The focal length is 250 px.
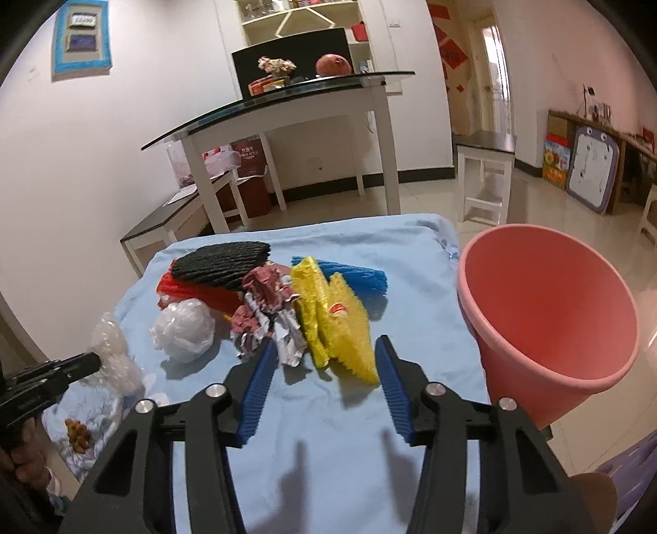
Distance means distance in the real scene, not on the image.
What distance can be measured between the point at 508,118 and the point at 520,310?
3015 mm

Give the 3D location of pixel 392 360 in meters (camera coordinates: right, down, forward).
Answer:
(0.026, 0.033, 0.095)

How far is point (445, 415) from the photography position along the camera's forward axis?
0.204 feet

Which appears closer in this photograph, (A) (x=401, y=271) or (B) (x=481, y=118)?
(A) (x=401, y=271)

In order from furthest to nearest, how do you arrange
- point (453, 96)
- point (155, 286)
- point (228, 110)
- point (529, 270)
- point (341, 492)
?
point (453, 96) > point (228, 110) > point (155, 286) > point (529, 270) > point (341, 492)

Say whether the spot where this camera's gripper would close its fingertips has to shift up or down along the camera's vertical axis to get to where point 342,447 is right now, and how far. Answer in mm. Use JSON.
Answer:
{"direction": "down", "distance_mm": 72}

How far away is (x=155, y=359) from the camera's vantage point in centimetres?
23.4

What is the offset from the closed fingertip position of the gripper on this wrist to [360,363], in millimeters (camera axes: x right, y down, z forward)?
(21, 19, 30)

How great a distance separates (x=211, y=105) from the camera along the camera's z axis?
56.77 inches

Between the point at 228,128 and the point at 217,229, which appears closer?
the point at 228,128

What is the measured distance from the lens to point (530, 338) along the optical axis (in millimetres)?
287

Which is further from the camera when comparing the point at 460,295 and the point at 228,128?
the point at 228,128

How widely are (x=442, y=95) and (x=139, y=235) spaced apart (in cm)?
217.0

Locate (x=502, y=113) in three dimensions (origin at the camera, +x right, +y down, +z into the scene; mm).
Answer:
(2066, -1943, 1942)

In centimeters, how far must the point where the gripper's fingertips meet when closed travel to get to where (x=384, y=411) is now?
7.0

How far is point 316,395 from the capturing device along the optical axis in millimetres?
173

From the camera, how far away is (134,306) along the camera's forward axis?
1.092 ft

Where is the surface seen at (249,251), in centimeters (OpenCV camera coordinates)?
(-7.9, -2.8, 24.9)

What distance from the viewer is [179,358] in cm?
20.5

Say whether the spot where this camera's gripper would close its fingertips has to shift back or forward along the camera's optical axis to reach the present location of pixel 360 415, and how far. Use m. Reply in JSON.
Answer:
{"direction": "forward", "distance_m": 0.024}

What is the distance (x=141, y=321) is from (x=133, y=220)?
42.15 inches

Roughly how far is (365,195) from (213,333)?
1732mm

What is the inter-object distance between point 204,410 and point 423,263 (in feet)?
0.83

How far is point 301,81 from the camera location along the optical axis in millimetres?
1062

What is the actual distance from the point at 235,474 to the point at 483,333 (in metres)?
0.20

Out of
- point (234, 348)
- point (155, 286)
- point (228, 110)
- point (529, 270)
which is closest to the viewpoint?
point (234, 348)

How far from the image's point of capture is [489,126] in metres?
2.31
